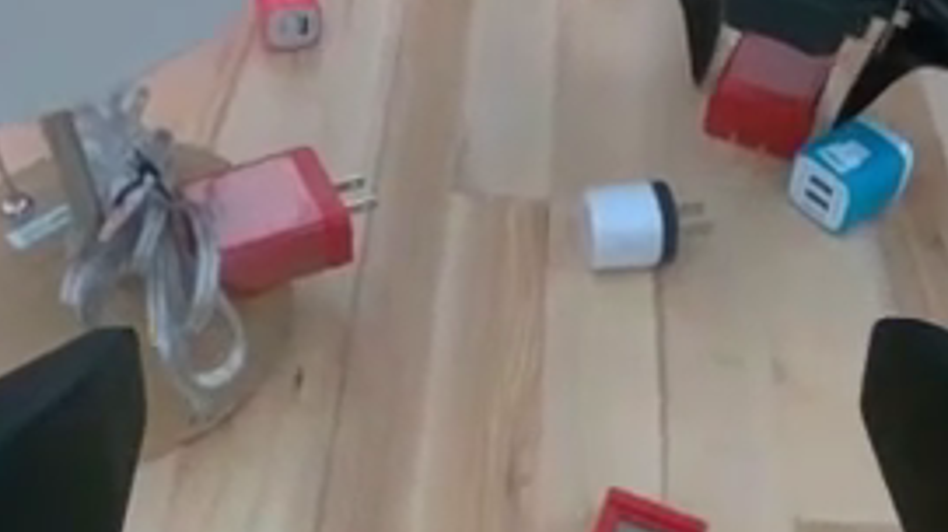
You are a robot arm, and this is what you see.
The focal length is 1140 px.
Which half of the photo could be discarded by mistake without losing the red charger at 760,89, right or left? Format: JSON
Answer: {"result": "left"}
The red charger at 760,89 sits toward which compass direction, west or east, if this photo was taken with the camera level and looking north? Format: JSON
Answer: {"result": "east"}
